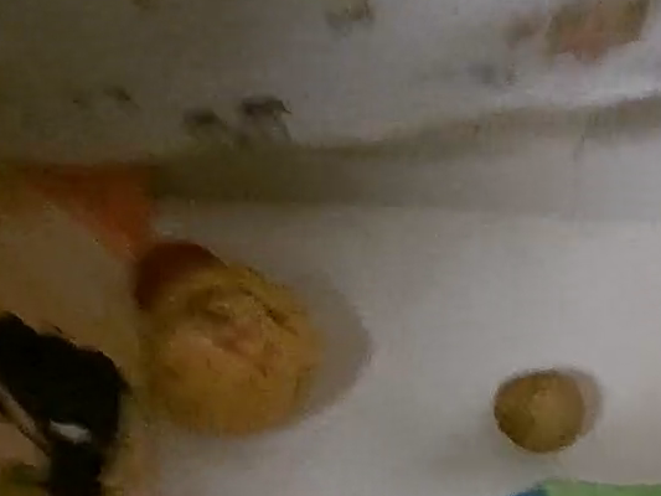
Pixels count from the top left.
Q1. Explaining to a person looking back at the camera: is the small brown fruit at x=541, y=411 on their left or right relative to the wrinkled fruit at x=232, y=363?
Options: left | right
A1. left

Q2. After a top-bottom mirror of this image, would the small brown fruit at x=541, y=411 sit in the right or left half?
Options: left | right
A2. right

